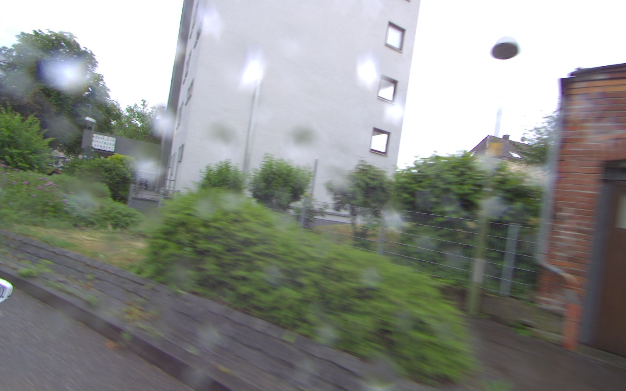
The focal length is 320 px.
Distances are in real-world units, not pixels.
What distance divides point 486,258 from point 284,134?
10977 mm

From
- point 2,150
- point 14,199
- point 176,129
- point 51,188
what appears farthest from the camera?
point 176,129

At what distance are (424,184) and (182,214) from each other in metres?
4.65

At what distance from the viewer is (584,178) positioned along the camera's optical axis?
4273mm

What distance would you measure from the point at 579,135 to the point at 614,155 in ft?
1.50

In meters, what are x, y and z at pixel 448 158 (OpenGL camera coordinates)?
(2.67, 0.88, -6.41)

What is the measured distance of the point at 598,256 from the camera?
14.1 ft

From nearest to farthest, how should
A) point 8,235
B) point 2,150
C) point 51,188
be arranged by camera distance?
point 8,235 < point 51,188 < point 2,150

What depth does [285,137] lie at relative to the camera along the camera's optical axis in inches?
577

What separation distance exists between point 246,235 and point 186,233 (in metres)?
0.82

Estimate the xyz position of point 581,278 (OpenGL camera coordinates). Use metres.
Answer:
(3.49, -0.93, -4.21)

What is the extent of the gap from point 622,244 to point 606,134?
138cm

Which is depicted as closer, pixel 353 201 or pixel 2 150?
pixel 353 201

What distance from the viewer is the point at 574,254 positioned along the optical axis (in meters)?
4.27

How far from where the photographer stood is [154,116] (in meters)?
51.1

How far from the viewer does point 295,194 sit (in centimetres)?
950

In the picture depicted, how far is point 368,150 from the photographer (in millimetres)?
16837

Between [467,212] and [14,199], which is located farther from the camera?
[14,199]

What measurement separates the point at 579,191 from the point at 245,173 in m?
9.44

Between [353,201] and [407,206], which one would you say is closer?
[407,206]

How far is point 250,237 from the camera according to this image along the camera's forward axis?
11.4 ft

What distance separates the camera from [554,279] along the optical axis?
14.4 feet

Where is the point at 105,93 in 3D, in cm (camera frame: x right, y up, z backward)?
(-2427, 1236, -3738)
